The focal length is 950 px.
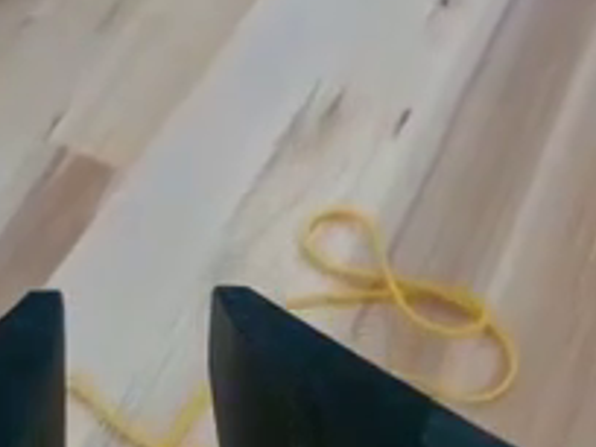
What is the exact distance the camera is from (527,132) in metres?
0.385

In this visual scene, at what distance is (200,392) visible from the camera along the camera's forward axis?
0.305 meters

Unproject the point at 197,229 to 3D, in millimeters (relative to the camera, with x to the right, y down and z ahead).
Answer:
(-37, 2, 344)

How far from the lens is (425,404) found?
0.082 meters

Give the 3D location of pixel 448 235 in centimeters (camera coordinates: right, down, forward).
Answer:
(4.9, 0.3, 35.3)

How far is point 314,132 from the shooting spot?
37.8cm

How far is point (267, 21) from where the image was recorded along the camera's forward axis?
41.5cm

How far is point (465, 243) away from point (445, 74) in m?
0.084

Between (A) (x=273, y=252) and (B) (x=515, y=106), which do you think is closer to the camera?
(A) (x=273, y=252)

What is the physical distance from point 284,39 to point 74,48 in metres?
0.090

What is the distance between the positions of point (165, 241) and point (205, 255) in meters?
0.016

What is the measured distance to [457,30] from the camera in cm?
41.9

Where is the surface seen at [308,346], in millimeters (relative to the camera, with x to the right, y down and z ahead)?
(0, 11, 92)

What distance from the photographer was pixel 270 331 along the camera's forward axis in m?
0.095

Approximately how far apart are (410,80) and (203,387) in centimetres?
16.0

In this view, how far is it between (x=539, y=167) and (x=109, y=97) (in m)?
0.163

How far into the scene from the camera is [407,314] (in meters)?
0.330

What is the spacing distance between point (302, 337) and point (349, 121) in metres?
0.292

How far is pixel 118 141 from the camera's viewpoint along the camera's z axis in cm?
36.7
